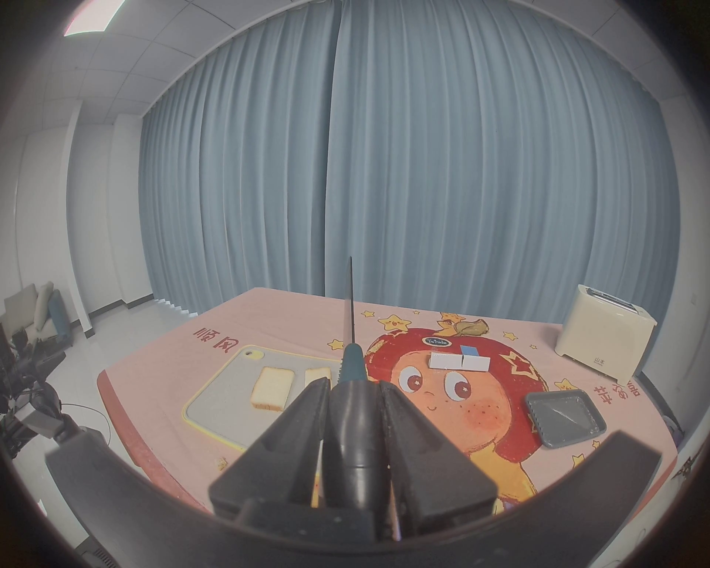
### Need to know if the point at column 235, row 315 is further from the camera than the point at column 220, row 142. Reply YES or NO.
NO

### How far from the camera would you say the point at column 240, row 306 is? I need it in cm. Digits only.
53.9

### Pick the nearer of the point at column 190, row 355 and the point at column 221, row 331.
point at column 190, row 355

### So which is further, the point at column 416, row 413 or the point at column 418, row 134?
point at column 418, row 134

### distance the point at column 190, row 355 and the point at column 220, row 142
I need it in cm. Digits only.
158.7

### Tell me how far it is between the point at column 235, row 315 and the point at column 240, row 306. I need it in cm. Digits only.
6.1

